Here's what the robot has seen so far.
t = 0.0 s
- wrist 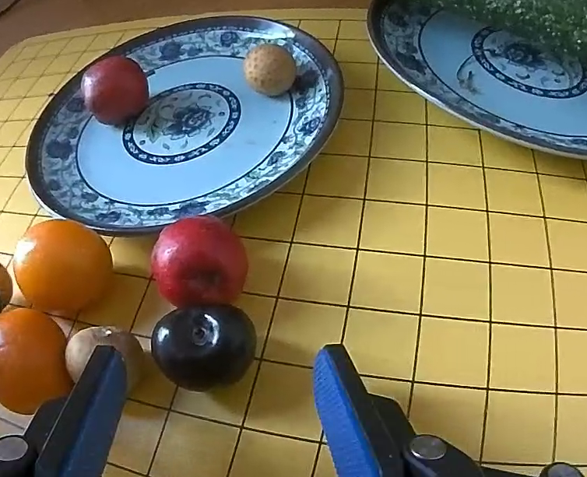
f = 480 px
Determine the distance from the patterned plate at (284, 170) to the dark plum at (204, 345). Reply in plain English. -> Around 0.078 m, point to point.
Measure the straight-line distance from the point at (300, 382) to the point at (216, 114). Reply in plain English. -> Best guess: 0.128 m.
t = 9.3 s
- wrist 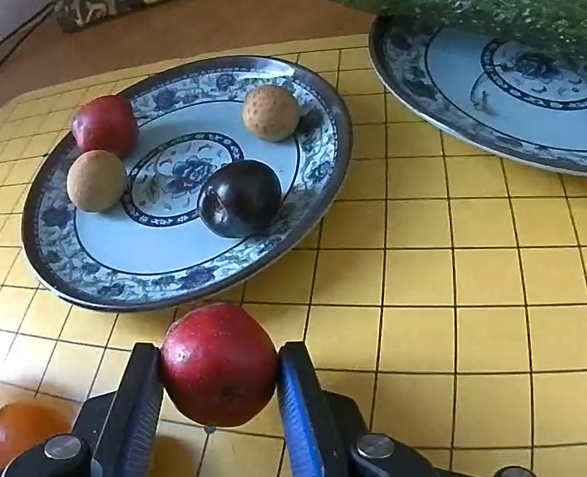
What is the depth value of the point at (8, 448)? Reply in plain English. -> It's about 0.108 m away.
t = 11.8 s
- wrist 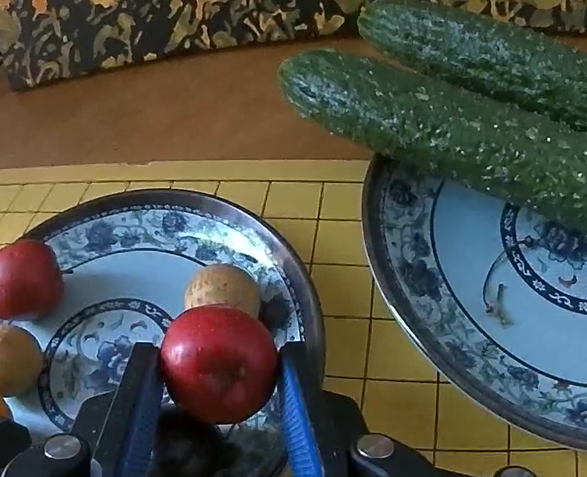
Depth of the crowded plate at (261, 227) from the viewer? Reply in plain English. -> Roughly 0.171 m from the viewpoint.
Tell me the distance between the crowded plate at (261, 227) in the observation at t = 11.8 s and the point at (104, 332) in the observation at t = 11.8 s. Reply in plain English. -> I'd say 0.069 m.
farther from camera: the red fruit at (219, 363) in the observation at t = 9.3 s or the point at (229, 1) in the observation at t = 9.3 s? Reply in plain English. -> The point at (229, 1) in the observation at t = 9.3 s.
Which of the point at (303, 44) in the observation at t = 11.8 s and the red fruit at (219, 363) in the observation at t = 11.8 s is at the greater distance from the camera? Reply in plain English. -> That's the point at (303, 44) in the observation at t = 11.8 s.
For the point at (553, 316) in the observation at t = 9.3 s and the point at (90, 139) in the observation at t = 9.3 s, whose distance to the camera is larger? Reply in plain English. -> Farther: the point at (90, 139) in the observation at t = 9.3 s
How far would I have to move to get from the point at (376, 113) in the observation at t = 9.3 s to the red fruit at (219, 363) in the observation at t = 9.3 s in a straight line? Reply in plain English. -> Around 0.143 m.
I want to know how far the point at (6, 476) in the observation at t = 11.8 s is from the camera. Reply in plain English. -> Looks like 0.061 m.
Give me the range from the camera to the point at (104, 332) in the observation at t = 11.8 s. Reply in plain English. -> About 0.163 m.
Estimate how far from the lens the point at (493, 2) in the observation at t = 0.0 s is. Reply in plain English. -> It's about 0.186 m away.
